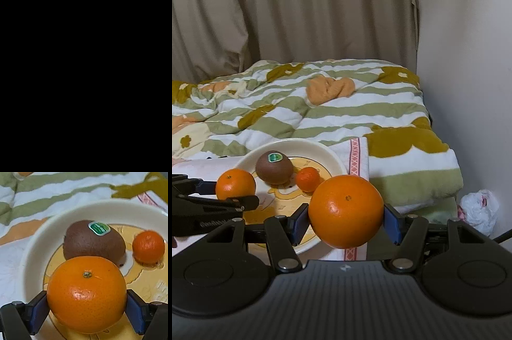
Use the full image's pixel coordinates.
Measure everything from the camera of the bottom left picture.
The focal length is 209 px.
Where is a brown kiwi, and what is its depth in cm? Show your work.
Location: (95, 242)
Edges: (63, 237), (125, 246)
Size in pixels = √((125 - 63)² + (246 - 237)²) = 63 px
Actual size ≈ 6.3 cm
Depth = focal length × actual size / size in pixels = 209 × 6.3 / 63 = 20.9 cm
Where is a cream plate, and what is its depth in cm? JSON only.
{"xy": [38, 248], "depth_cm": 20.8}
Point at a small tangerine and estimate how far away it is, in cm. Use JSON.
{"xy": [148, 247], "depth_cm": 20.8}
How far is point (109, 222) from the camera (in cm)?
25.5
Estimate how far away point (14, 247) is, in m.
0.26
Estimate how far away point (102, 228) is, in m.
0.20
